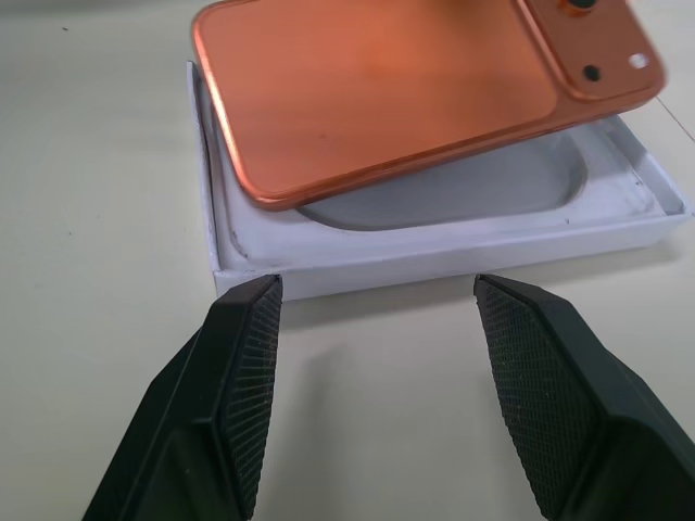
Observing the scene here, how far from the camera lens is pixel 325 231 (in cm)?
13.8

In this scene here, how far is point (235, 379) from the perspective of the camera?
6.3 centimetres

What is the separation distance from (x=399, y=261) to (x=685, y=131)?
187 millimetres

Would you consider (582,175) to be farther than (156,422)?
Yes

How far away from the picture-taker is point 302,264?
123 millimetres

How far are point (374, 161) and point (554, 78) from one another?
0.241ft

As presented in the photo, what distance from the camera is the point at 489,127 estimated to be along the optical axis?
139 millimetres

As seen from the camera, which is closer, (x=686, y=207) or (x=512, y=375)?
(x=512, y=375)

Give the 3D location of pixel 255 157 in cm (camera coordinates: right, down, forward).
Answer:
(-2.6, -3.1, 12.9)

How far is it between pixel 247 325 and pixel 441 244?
8.1cm

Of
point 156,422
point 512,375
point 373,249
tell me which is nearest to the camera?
point 156,422

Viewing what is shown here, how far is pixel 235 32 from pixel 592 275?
153 millimetres

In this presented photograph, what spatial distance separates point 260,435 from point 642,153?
0.191 metres

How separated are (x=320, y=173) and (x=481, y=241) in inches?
2.18

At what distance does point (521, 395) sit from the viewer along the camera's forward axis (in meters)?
0.076

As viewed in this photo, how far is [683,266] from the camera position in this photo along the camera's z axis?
6.52 inches

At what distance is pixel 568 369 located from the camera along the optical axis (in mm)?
63

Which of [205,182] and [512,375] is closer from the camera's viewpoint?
[512,375]

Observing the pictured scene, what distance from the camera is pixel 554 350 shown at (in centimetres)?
6.6

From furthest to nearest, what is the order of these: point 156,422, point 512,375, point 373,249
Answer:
1. point 373,249
2. point 512,375
3. point 156,422

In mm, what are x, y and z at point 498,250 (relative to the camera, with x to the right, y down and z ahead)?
(51, -3, 140)

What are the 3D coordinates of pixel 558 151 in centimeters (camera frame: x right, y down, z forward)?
(9.5, -4.8, 18.7)

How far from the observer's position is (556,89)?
0.479ft
